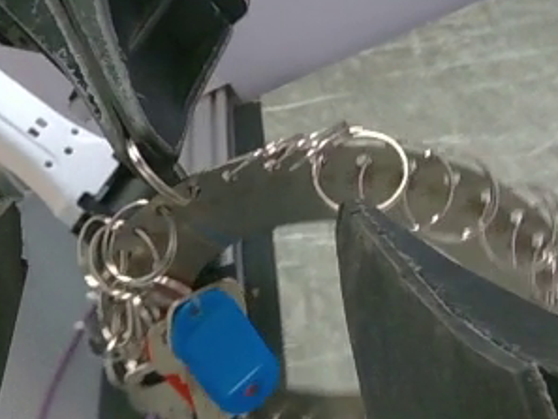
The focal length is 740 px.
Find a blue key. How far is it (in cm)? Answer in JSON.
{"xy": [217, 341], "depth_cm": 17.9}
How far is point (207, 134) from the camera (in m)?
0.83
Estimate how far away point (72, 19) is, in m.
0.21
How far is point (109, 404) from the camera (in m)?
0.60
